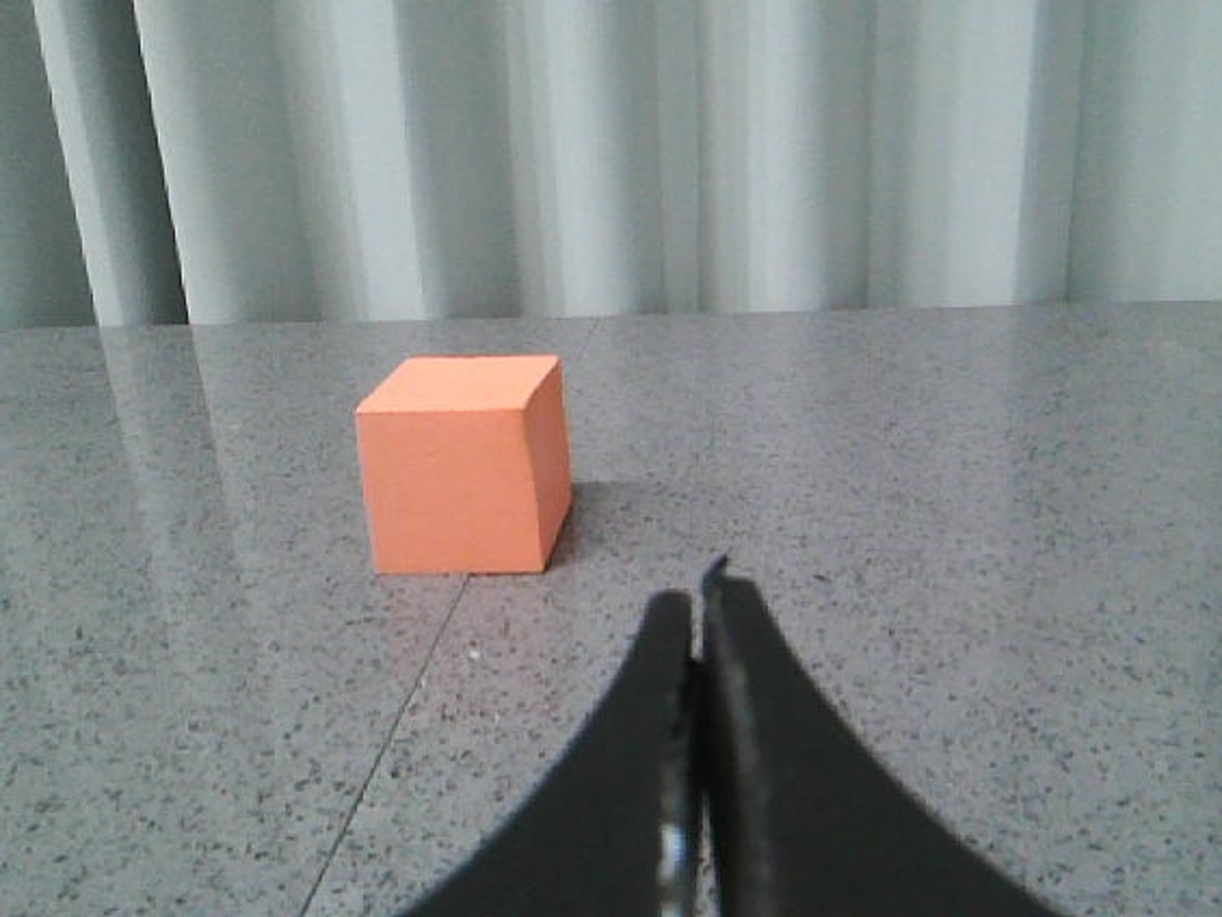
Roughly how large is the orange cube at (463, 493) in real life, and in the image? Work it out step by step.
True size ≈ 8.1 cm
Edge pixels: (462, 357), (465, 569)
Size in the image = √((465 - 462)² + (569 - 357)²) = 212 px
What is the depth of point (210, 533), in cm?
41.5
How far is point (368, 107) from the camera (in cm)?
67.9
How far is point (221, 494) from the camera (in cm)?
45.1
